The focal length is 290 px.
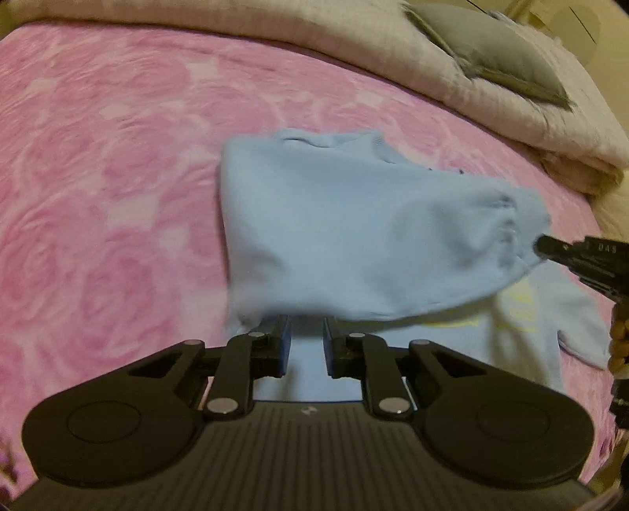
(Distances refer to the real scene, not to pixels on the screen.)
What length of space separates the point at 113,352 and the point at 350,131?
1.196 ft

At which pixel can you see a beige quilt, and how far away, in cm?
(354, 51), 41.5 cm

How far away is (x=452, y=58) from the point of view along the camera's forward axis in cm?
45.3

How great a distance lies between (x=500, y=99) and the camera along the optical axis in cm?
46.7

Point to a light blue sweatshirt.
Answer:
(354, 220)

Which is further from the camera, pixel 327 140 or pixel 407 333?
pixel 327 140

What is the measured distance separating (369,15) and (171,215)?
0.50m

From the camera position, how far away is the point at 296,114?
346 millimetres

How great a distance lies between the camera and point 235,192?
0.757 feet

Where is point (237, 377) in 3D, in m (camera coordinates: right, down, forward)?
(-0.019, 0.033, 0.075)

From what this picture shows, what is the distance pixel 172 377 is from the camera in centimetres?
7.1

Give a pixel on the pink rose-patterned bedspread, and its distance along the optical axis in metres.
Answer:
(98,197), 0.224 metres

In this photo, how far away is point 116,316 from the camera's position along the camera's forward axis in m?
0.19

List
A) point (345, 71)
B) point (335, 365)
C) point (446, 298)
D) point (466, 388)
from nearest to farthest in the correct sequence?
point (466, 388) < point (335, 365) < point (446, 298) < point (345, 71)

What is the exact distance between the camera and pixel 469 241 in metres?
0.24

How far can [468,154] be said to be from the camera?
1.482 feet

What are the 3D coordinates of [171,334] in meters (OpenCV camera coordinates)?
(-0.103, 0.059, 0.201)

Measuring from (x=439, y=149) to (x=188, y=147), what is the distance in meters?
0.37

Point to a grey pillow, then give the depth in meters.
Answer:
(491, 51), 0.437 meters

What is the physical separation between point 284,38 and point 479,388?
539mm

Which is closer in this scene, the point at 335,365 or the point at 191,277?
the point at 335,365
